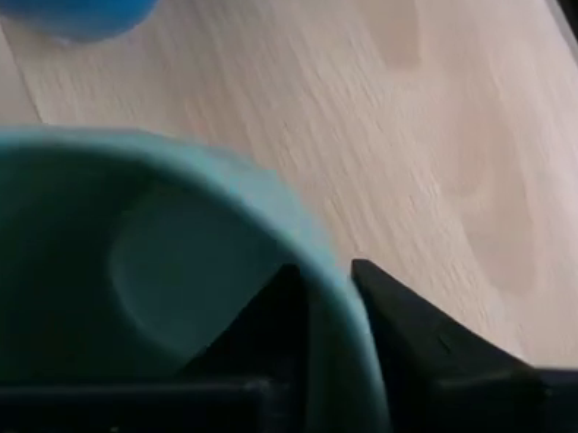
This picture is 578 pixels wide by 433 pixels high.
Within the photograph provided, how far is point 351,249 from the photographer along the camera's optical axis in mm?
171

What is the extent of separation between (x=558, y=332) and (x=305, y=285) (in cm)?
13.0

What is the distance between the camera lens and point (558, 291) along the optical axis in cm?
17.6

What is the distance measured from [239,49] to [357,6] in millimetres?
48

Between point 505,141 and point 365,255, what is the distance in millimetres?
69

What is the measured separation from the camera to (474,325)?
17.2 cm

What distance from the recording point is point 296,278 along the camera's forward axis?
3.69 inches

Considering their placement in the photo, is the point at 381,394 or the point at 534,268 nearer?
the point at 381,394

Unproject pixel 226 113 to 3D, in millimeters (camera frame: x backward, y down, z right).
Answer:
(-171, -38, -23)

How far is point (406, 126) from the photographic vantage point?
17.5 cm

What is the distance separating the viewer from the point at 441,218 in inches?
6.85

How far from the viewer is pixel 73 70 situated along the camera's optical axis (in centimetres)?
16.9

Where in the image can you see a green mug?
(103, 288)

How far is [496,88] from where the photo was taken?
0.179 meters

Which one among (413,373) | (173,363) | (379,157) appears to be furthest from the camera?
(379,157)

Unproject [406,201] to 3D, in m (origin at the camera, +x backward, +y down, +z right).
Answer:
(-0.173, -0.006, 0.043)

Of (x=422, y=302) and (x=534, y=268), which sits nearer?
(x=422, y=302)

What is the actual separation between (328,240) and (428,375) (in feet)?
0.355
